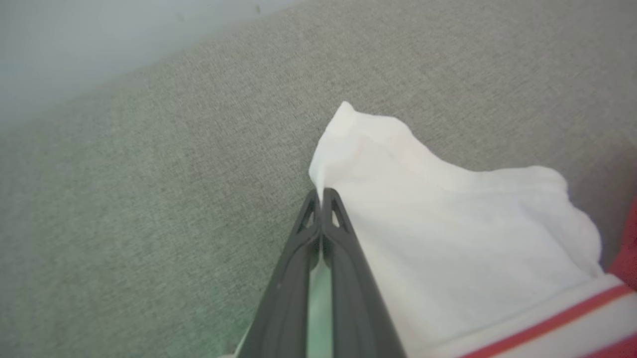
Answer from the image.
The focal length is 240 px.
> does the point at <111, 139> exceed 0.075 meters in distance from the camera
yes
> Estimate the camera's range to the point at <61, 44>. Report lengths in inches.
9
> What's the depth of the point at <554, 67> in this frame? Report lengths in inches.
6
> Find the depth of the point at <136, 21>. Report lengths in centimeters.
24
